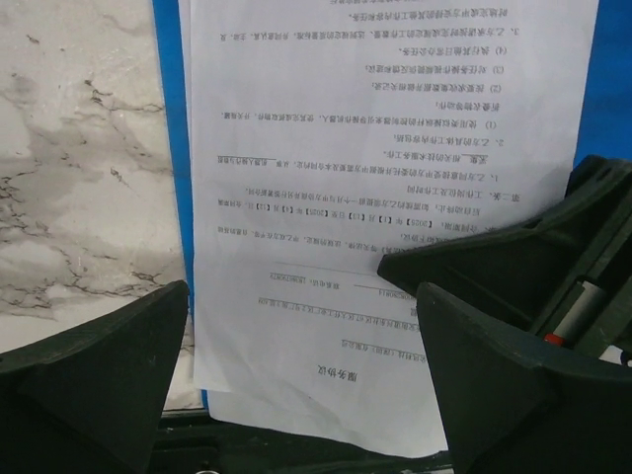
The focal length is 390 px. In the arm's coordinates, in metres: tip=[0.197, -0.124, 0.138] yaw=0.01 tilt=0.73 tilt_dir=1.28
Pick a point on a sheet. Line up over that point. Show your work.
Sheet: at (362, 130)
Going straight down, the gripper lands at: (267, 242)
Offset right in the picture ≈ 0.053 m
Offset up in the picture ≈ 0.066 m
Picture right, in the arm's axes = (cos(yaw), sin(yaw)) = (cos(0.01), sin(0.01)) = (1.000, 0.010)
Picture up, in the arm's axes = (-sin(yaw), cos(yaw)) = (-0.010, 1.000)
Move = offset right · picture right + offset up · picture up = 0.053 · (1.000, 0.010) + 0.066 · (-0.010, 1.000) = (0.052, 0.067) m
Goal = tip + move = (0.197, -0.124) + (0.052, 0.067) = (0.249, -0.057) m
Length of the move = √(0.052² + 0.067²) = 0.085 m
Lined up to begin with (within 0.02 m)? 0.085 ≥ 0.02, so no
